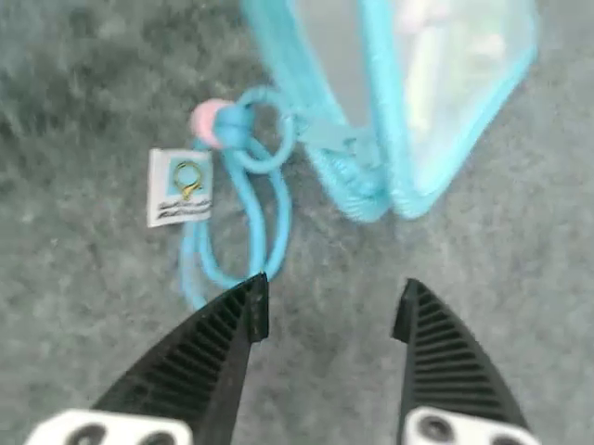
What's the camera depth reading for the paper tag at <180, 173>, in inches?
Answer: 6.9
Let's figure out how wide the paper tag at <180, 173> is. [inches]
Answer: 1.0
